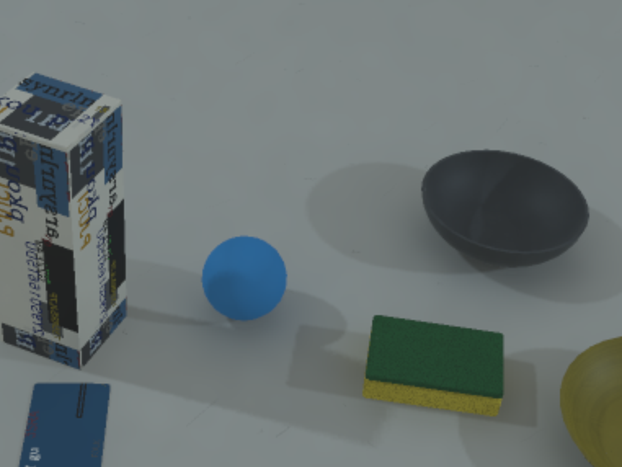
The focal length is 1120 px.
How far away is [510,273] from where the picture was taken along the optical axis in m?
0.98

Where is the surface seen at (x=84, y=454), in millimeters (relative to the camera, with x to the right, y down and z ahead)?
(-156, 153, 791)

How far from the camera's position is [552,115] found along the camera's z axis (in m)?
1.19

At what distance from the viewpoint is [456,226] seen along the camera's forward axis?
1.02 metres

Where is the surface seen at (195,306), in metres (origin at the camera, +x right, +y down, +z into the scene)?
(-0.093, 0.059, 0.917)

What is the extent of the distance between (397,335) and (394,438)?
3.36 inches

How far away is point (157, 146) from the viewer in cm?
108.5

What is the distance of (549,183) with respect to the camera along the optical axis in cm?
103.7

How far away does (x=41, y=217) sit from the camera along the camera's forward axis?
0.77 meters

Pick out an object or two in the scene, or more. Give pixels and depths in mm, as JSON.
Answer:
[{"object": "box", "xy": [54, 216], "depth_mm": 767}, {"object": "sponge", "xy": [435, 366], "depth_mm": 847}]

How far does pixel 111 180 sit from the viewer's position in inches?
31.50

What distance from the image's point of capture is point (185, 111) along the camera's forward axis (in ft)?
3.72
